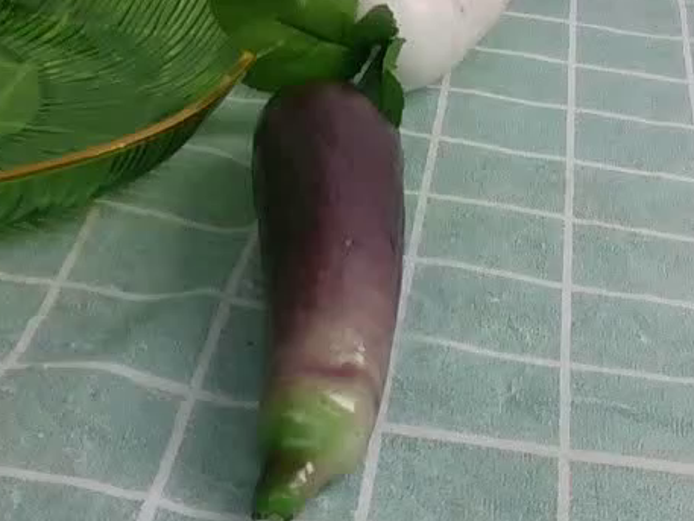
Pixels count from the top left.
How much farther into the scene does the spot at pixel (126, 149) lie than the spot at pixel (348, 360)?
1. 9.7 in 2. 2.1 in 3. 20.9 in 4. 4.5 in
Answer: 2
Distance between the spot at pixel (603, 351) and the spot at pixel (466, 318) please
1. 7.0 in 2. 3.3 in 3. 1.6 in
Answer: 3
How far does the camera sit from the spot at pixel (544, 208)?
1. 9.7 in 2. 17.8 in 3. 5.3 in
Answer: 2
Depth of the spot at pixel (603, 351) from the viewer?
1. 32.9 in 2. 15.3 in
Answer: 2
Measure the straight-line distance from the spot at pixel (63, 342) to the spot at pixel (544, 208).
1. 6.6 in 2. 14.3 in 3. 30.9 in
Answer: 1
